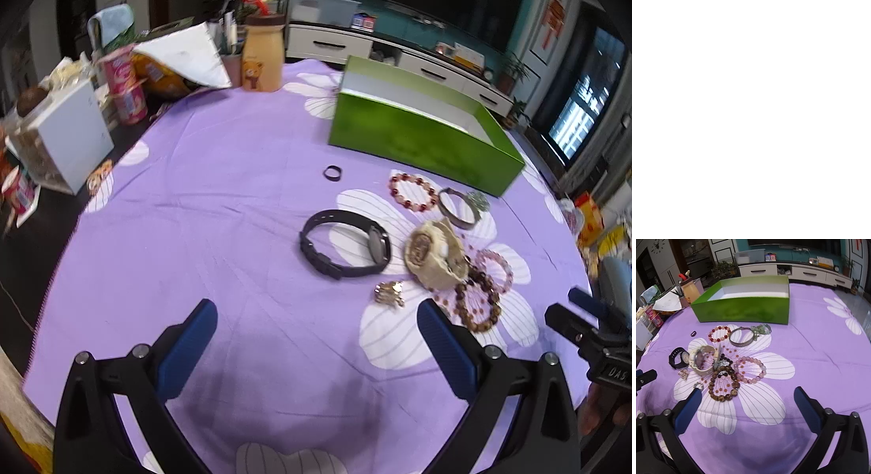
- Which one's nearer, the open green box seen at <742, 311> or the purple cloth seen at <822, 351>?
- the purple cloth
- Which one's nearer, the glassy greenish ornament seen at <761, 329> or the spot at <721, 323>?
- the glassy greenish ornament seen at <761, 329>
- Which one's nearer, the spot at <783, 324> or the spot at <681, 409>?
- the spot at <681, 409>
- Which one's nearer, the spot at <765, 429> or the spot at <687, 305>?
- the spot at <765, 429>
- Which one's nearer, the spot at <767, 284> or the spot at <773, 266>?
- the spot at <767, 284>
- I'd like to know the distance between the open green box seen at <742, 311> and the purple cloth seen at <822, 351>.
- 20.7 cm
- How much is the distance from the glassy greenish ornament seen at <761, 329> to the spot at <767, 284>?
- 24.0 cm
